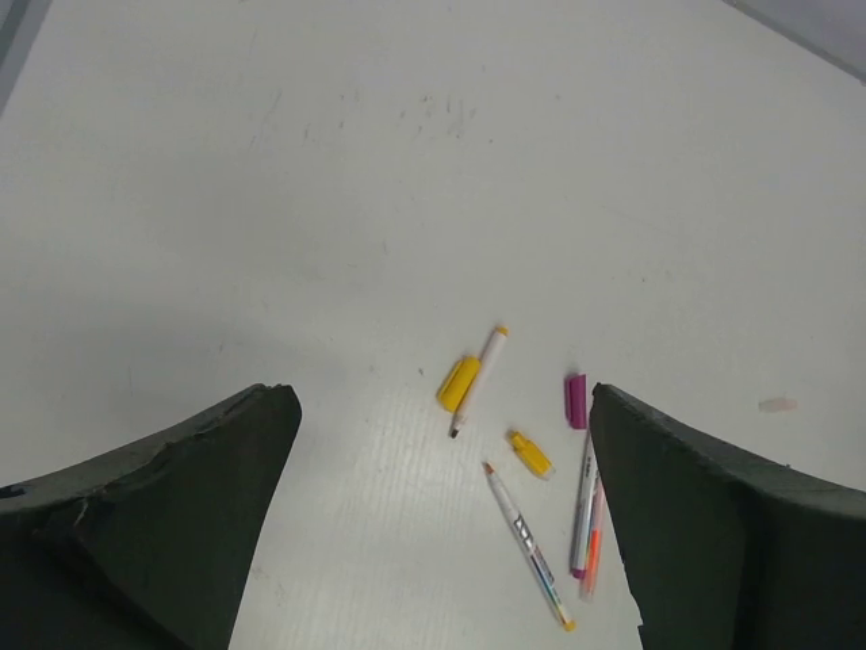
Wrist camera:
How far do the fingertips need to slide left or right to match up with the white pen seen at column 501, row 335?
right 4.7 centimetres
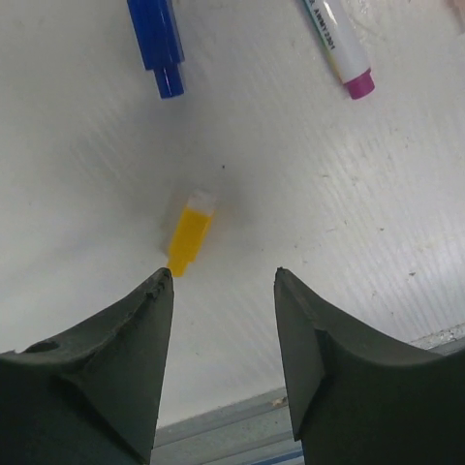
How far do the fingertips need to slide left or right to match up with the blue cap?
left 2.3 centimetres
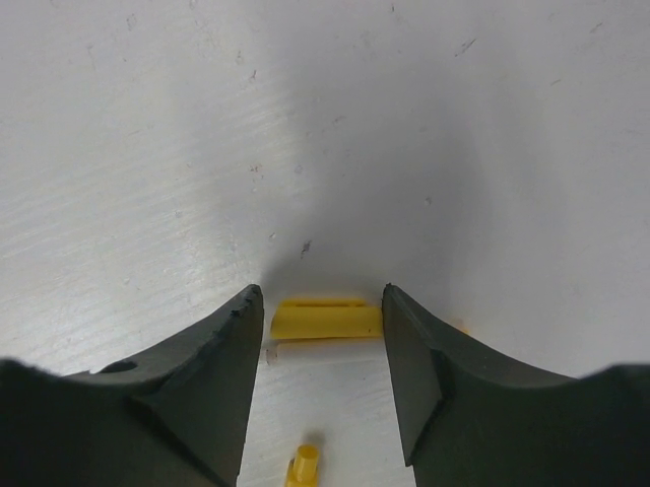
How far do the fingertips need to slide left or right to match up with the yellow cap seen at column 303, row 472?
left 0.8 centimetres
